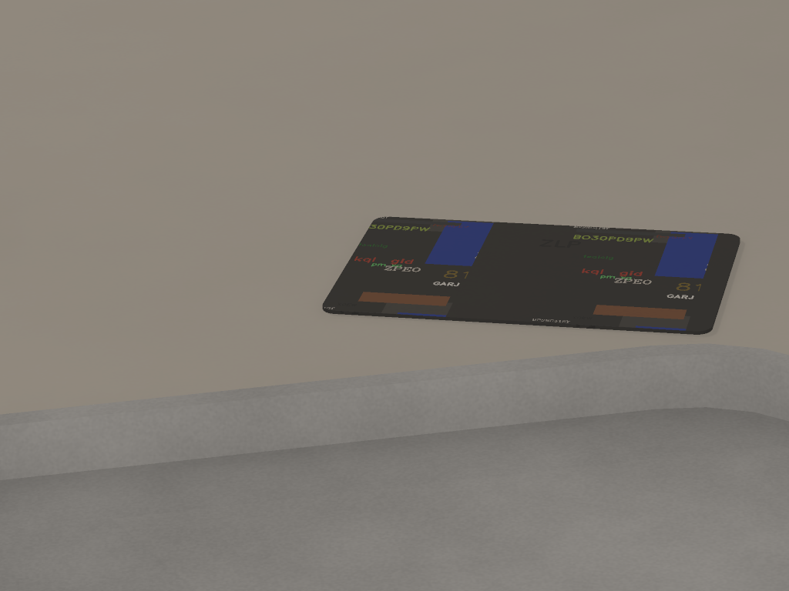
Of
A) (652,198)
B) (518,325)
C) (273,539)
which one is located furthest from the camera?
(652,198)

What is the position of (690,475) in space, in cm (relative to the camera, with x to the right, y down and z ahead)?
(5.7, 3.4, 58.2)

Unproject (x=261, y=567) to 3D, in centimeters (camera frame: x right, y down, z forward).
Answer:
(-2.4, 5.0, 55.5)

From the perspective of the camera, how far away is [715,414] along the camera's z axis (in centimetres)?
60.5

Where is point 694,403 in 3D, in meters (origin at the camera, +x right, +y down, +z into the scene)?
(0.060, 0.022, 0.608)

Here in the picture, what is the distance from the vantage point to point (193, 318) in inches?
26.22

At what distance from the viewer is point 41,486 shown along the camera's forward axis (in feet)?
1.931

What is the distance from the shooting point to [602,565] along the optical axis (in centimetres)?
55.1

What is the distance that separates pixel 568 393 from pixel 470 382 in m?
0.020

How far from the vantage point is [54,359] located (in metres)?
0.649

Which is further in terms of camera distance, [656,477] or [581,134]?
[581,134]

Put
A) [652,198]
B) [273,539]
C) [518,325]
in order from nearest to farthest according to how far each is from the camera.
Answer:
[273,539], [518,325], [652,198]

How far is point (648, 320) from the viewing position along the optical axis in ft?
2.142

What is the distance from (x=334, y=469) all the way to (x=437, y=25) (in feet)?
0.895

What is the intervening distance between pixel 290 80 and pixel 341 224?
0.102 meters

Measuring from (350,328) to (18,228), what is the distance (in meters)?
0.102

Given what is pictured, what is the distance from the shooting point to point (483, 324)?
657 millimetres

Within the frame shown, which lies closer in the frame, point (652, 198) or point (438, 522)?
point (438, 522)

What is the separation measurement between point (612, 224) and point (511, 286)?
0.142 ft

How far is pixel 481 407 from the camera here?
23.70 inches

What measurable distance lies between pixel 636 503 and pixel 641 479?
0.033ft

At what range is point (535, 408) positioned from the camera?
23.78 inches

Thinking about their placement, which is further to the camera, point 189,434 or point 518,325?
point 518,325
